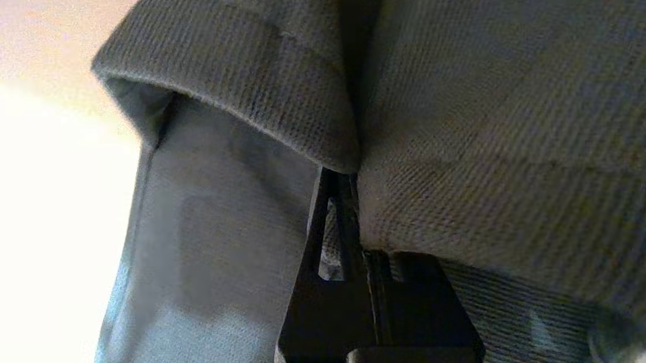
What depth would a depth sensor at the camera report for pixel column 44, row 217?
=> 9.6 inches
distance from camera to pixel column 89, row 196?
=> 9.3 inches
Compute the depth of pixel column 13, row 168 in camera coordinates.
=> 9.8 inches
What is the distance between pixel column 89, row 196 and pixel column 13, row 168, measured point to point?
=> 2.5 inches
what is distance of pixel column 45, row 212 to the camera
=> 9.6 inches
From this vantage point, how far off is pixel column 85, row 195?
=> 9.3 inches
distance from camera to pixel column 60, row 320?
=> 9.5 inches
